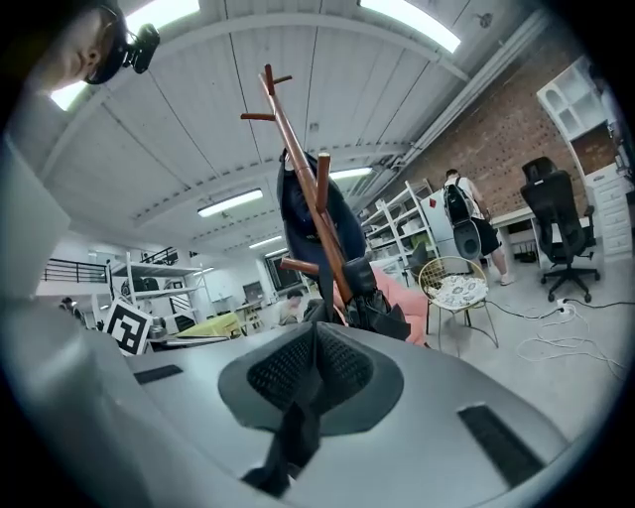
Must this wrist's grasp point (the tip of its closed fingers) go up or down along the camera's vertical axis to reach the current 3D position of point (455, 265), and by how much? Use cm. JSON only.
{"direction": "down", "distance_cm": 17.6}

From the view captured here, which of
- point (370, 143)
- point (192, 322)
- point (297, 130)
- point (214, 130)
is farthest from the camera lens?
point (192, 322)

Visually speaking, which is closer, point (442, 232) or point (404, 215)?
point (442, 232)

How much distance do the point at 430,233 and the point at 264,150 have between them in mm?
3201

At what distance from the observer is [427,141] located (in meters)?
2.061

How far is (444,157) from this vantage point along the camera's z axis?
6.665 ft

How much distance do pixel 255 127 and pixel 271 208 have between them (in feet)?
7.978

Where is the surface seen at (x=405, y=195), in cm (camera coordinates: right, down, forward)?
(197.1, -124.5, 292.2)

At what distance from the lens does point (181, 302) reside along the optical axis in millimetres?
5355

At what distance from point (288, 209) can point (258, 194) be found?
2.446m

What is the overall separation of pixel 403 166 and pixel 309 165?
12.431 ft

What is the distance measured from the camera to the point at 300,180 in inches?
10.50

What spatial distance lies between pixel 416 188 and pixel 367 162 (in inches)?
48.18

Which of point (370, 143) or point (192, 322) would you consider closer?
point (370, 143)

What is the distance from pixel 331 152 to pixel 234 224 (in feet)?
10.327

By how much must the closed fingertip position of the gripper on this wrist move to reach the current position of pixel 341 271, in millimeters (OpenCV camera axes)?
(48, -22, 130)

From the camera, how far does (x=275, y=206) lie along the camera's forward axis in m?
3.805

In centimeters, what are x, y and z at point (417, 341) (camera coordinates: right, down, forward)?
(72.9, 65.2, 86.5)

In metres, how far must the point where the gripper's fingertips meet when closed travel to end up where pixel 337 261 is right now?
0.148

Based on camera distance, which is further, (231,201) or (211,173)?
(231,201)

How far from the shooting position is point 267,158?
211.4 cm

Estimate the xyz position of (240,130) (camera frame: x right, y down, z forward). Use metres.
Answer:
(-0.952, -1.526, 1.448)

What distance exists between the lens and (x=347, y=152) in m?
2.408

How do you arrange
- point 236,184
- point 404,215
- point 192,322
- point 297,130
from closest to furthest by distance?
point 297,130, point 236,184, point 404,215, point 192,322

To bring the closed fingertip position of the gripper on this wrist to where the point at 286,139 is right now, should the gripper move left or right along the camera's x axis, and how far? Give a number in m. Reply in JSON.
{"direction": "left", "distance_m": 0.060}

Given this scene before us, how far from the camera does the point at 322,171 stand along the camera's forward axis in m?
0.190

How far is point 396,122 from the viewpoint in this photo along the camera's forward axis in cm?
197.8
